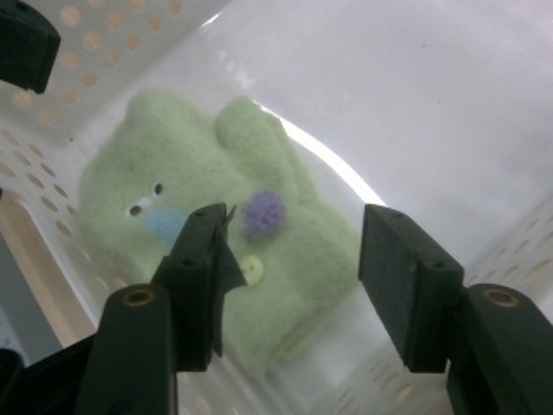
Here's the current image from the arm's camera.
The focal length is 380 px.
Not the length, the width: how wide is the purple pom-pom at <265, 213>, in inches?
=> 0.6 inches
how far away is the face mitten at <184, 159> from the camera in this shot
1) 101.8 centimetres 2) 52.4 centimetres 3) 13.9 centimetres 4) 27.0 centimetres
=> 3
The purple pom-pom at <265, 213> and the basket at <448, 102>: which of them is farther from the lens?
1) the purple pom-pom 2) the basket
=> 2
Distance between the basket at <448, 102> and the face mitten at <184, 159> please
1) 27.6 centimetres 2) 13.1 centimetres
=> 2
